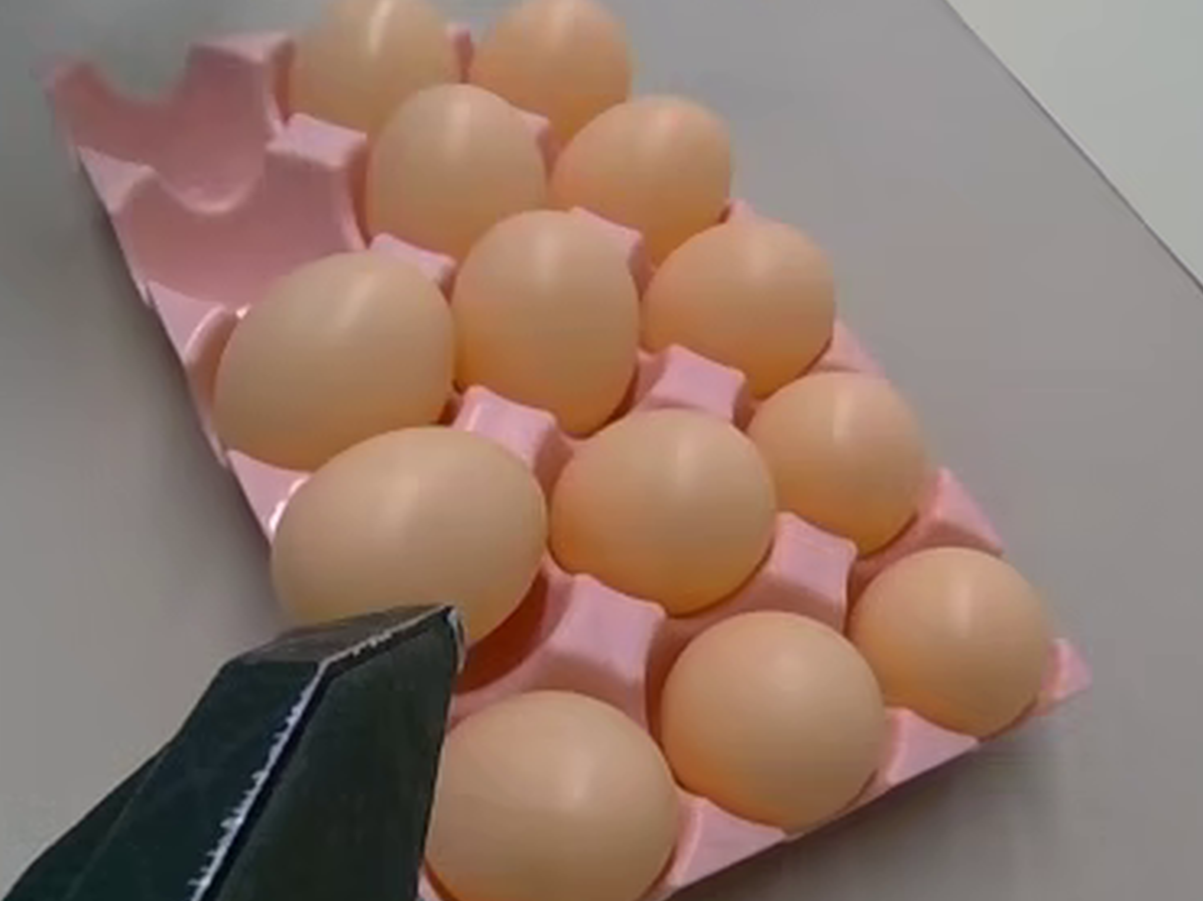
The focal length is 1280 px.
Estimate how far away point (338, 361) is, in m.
0.232
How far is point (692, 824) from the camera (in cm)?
21.1
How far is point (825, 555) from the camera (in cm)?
25.2
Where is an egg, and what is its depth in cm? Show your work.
Location: (951, 627)
Endpoints: (864, 593), (1046, 678)
Apparent span = √((1046 - 864)² + (678 - 593)²) = 201 px
Real span ≈ 4.0 cm
Distance = focal length · real span / apparent span = 1280 · 4.0 / 201 = 25.5 cm
